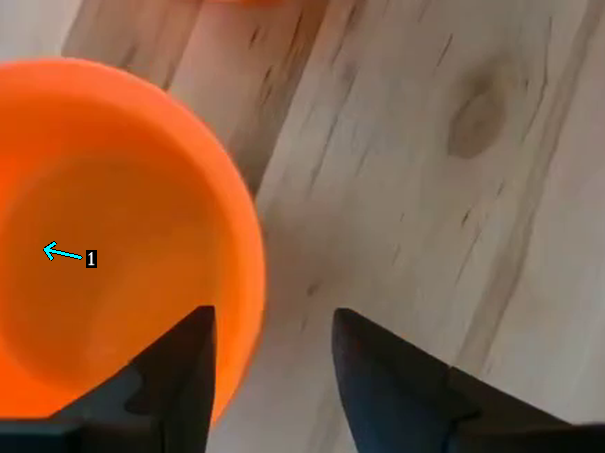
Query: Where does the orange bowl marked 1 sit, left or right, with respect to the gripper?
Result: left
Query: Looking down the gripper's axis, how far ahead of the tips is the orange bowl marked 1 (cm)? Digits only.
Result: 5.6
